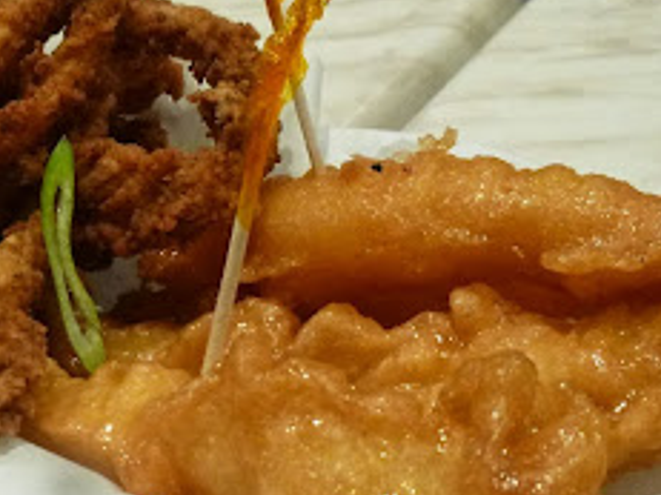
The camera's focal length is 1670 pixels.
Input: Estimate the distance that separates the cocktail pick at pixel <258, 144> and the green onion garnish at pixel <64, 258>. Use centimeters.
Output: About 3.8 centimeters.
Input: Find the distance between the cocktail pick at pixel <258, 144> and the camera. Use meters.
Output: About 0.232 meters.
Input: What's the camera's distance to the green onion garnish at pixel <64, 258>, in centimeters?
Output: About 25.2 centimeters.
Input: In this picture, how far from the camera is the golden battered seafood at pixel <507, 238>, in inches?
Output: About 9.6 inches.
